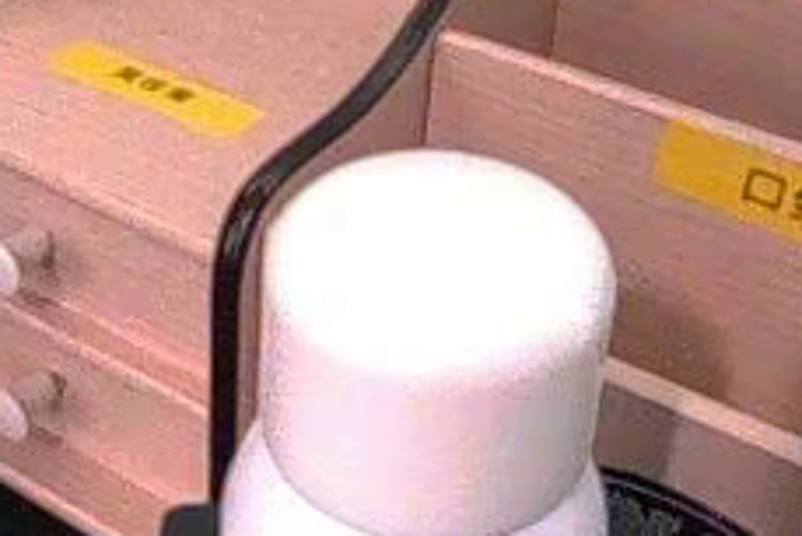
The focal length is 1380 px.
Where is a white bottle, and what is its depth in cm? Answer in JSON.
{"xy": [411, 502], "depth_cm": 12.5}
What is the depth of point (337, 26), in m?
0.321
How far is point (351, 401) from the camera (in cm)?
12.2
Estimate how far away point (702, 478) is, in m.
0.203
